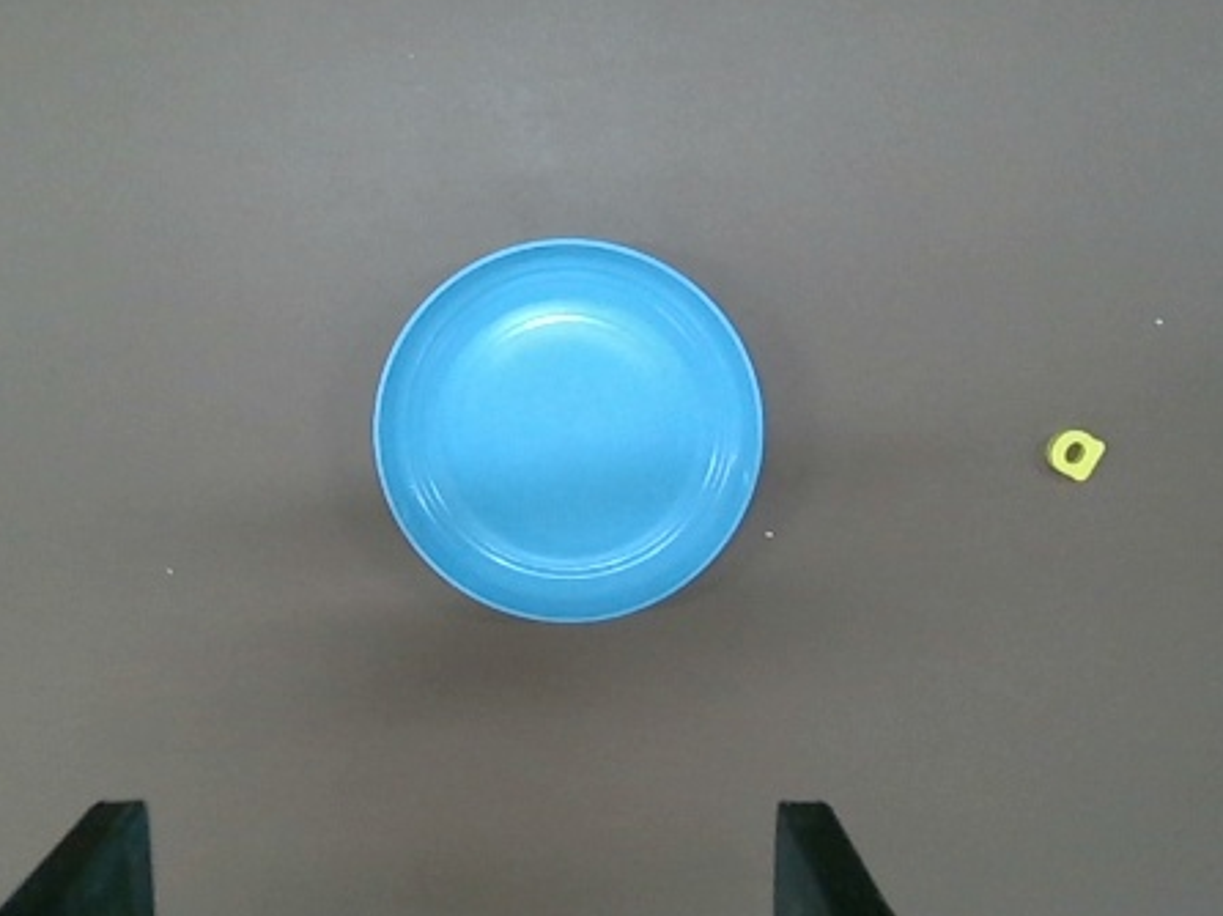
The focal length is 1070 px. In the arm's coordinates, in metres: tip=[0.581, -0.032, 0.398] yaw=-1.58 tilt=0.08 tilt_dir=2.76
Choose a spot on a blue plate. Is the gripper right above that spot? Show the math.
Blue plate: at (568, 396)
Going straight down, the gripper lands at: (536, 414)
Offset right in the image: about 0.018 m
Offset up in the image: about 0.009 m
Image right, in the arm's axes = (cos(yaw), sin(yaw)) = (cos(-1.58), sin(-1.58)) = (-0.009, -1.000)
Image up, in the arm's axes = (-sin(yaw), cos(yaw)) = (1.000, -0.009)
Move = offset right * image right + offset up * image up = 0.018 * (-0.009, -1.000) + 0.009 * (1.000, -0.009) = (0.009, -0.018) m
Target = tip + move = (0.581, -0.032) + (0.009, -0.018) = (0.590, -0.050) m
Distance to move = sqrt(0.009^2 + (-0.018)^2) = 0.02012 m
Lined up (within 0.02 m)? 0.02012 >= 0.02, so no
